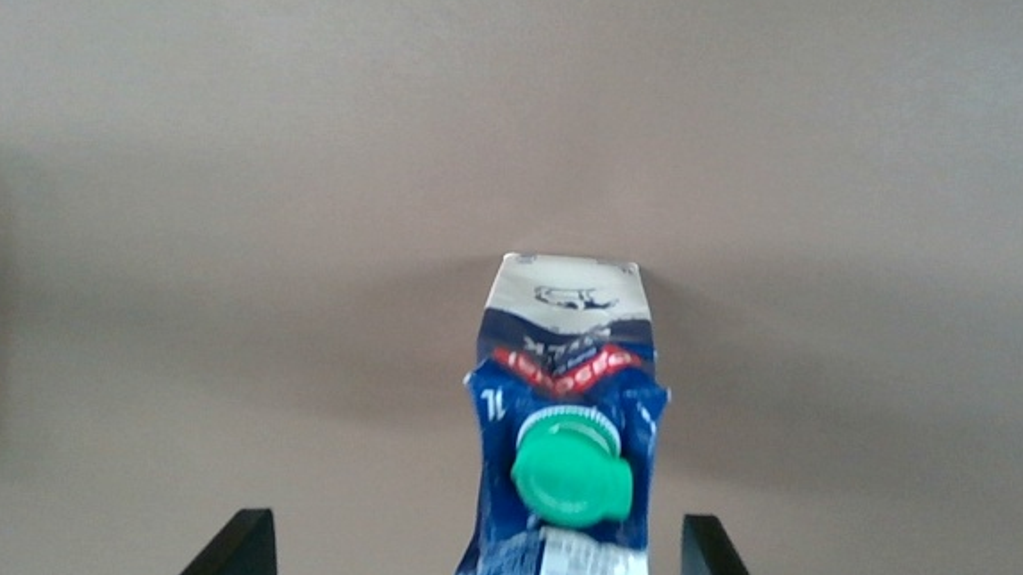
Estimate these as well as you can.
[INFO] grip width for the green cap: 33 mm
